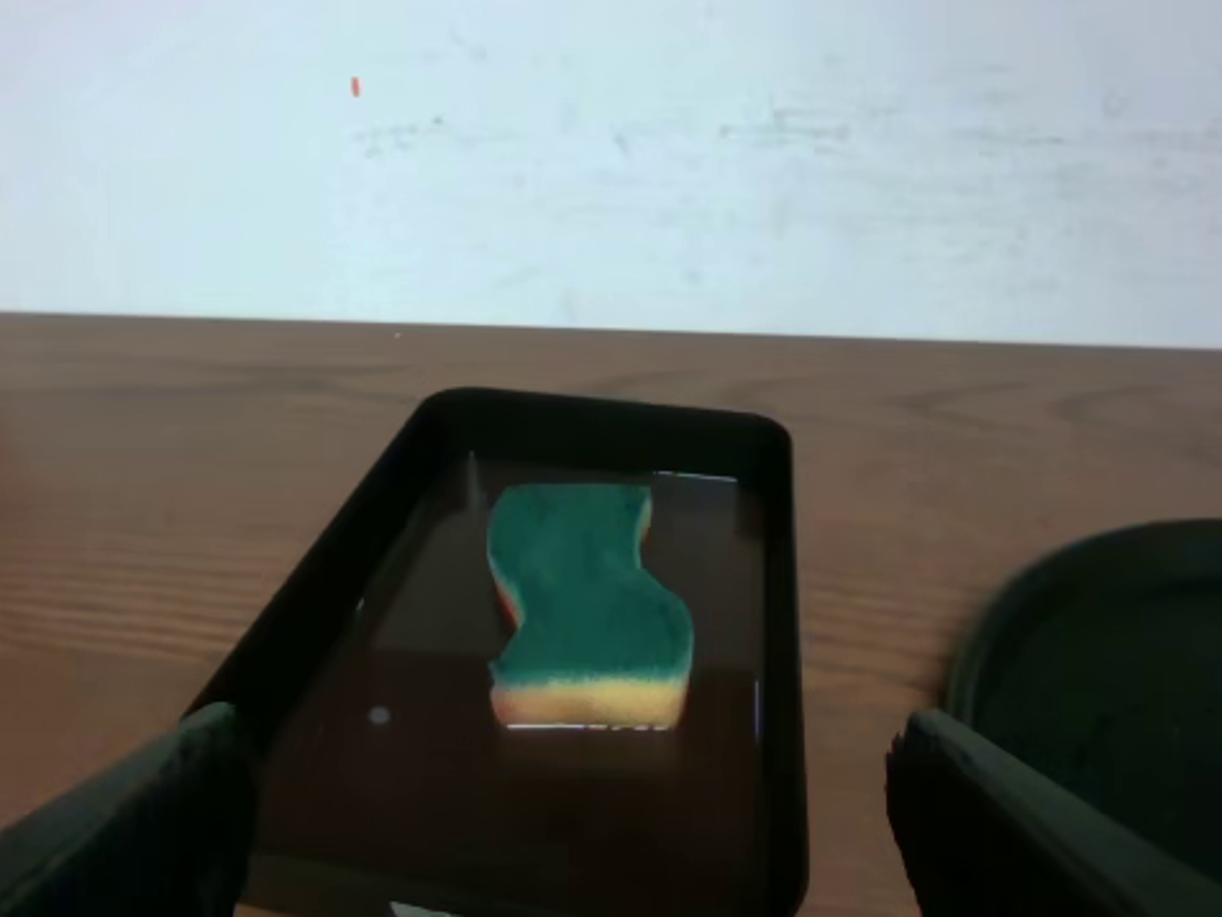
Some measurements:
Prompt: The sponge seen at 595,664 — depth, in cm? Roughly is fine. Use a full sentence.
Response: The sponge seen at 595,664 lies at roughly 29 cm from the camera.

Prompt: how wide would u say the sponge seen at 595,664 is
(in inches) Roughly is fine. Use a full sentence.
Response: The true width of the sponge seen at 595,664 is 3 in.

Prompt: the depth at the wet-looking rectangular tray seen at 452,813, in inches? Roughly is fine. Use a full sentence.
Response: The camera sees the wet-looking rectangular tray seen at 452,813 at a depth of 11 in.

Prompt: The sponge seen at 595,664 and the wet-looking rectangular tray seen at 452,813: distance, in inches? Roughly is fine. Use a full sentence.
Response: Taking depth into account, the sponge seen at 595,664 and the wet-looking rectangular tray seen at 452,813 are 3 in apart.

